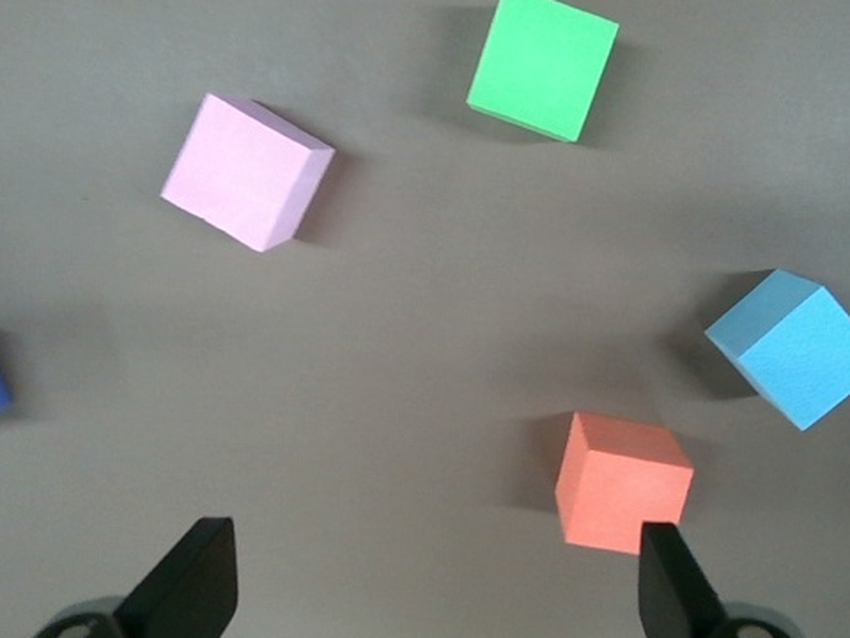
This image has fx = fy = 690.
Input: Going from the purple block near <248, 169> to the green block near <548, 48>, what are the camera-frame left/right, up/down and forward/back distances? [m]
Output: right: 0.156, up: 0.057 and back: 0.017
Input: The green block near <548, 48> stays where it is. Does the blue block near <795, 344> need to be moved left or right to reach it?
Output: left
Input: Is the orange block near <625, 470> left or right of the fingertips from this viewpoint?
Output: right
Input: can you tell me if the orange block near <625, 470> is down or up from the purple block near <248, 169> in the picture?
Output: down
Input: In the frame, which way do you look from the blue block near <795, 344> to find the purple block near <248, 169>: down or up?
Output: up
